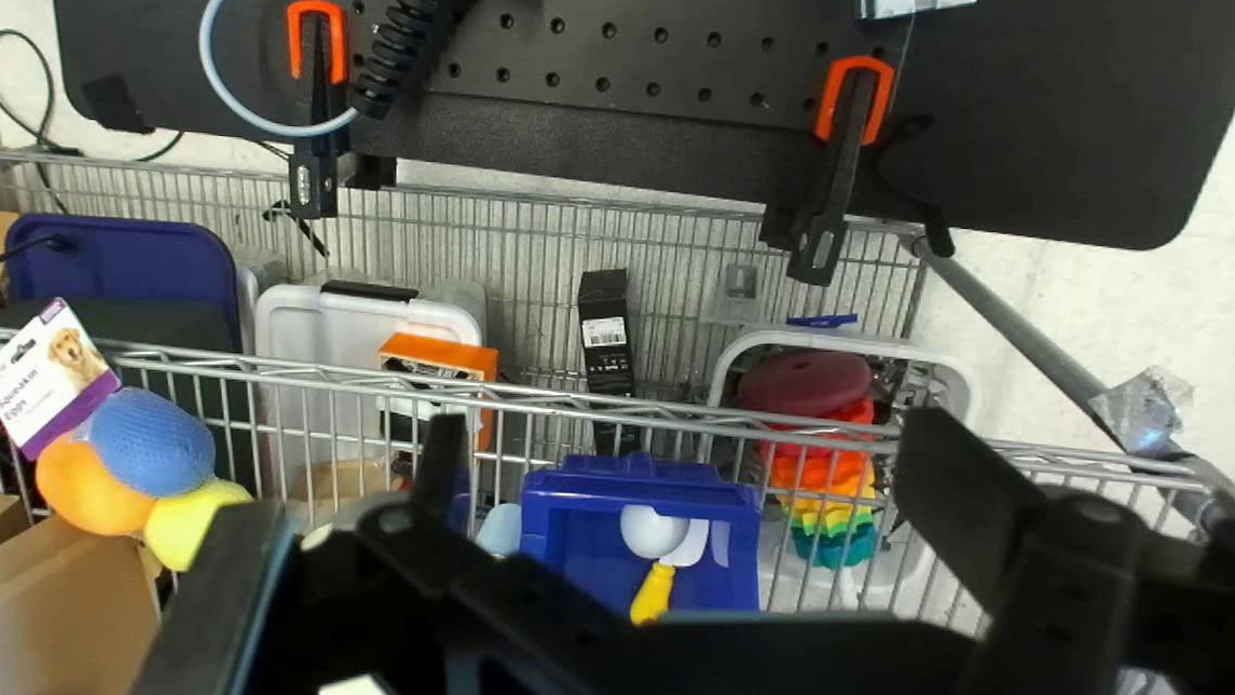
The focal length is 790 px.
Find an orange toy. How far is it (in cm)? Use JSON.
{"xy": [92, 500], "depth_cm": 53.8}
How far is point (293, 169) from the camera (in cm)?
40.6
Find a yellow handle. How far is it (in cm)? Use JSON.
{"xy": [653, 597], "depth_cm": 53.8}
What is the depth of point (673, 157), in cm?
42.0
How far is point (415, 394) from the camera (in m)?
0.53
